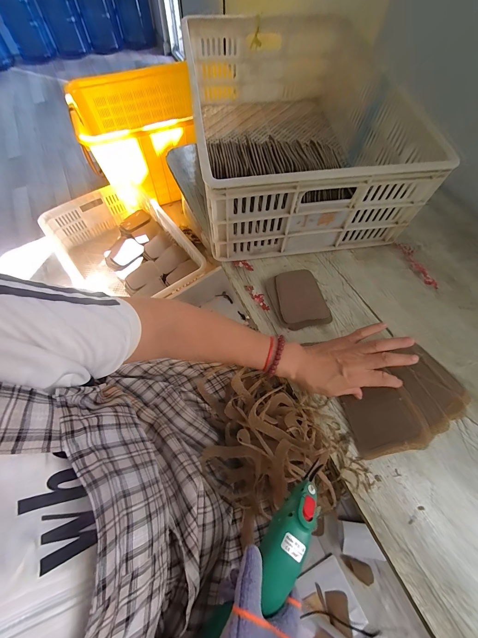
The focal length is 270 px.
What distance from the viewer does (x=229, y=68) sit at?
77.6cm

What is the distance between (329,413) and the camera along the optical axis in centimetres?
42.7

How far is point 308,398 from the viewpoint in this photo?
437mm

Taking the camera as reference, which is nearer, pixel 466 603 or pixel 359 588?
pixel 466 603

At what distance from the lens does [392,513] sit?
37.0cm

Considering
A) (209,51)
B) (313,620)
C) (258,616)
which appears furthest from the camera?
(209,51)

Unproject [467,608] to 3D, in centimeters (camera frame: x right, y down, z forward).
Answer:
(28.2, 35.7, 32.9)

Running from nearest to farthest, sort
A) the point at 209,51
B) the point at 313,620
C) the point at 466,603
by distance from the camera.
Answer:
the point at 466,603
the point at 313,620
the point at 209,51

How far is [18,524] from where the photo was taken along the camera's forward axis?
16.4cm

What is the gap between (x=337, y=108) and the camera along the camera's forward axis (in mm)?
776

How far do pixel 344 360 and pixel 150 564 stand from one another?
302mm

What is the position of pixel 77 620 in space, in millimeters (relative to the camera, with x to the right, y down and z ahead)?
(-98, 182, 161)

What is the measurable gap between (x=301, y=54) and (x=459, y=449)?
104.6 centimetres

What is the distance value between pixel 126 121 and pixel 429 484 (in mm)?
2344

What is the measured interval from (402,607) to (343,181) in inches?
43.34

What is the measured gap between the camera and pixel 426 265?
58.0 cm

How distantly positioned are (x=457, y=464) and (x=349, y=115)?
84.4 cm

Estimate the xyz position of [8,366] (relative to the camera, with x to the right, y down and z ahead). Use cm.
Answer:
(-15.0, 3.1, 17.4)

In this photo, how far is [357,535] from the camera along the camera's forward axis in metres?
0.780

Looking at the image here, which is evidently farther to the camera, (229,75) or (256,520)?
(229,75)

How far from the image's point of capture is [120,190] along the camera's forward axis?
4.409 ft

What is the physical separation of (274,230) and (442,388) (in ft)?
1.227
